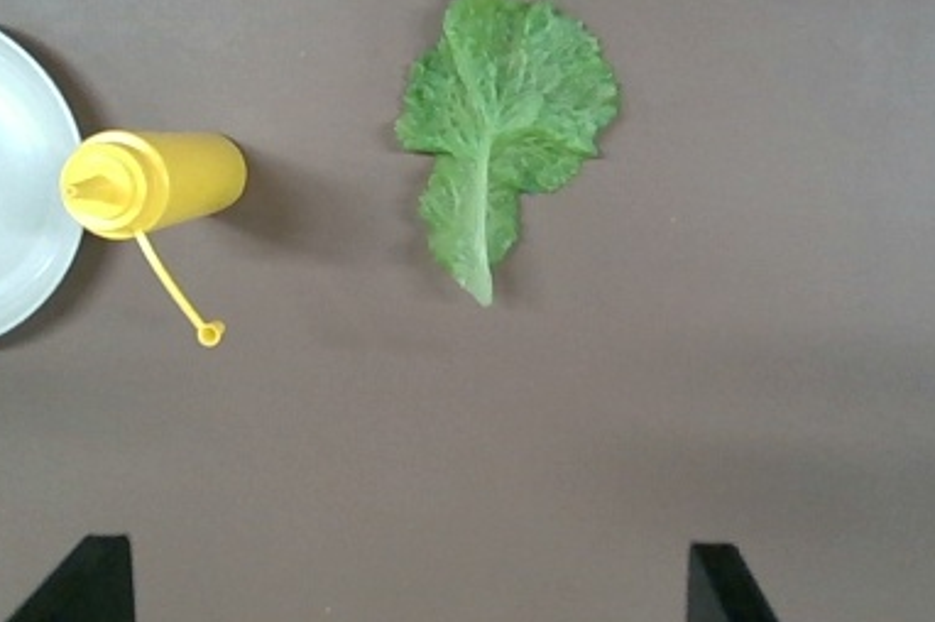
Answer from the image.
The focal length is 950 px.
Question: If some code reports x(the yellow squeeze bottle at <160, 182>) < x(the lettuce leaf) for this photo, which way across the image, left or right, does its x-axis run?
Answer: right

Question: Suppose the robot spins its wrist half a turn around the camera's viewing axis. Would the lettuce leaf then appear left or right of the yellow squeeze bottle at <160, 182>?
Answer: left

